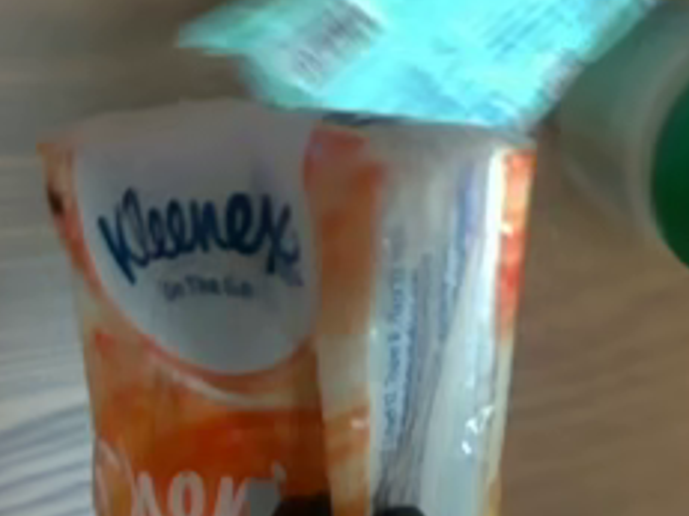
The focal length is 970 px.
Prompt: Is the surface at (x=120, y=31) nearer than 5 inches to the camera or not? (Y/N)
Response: N.

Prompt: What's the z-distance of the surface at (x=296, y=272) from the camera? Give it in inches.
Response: 3.4 inches.

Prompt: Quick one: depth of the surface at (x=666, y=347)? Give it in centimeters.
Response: 32.6 centimeters.

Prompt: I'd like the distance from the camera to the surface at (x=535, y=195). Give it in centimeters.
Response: 29.1 centimeters.

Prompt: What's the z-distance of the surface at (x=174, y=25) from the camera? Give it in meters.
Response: 0.248 meters.

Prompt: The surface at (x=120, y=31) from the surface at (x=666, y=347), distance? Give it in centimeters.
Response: 20.4 centimeters.

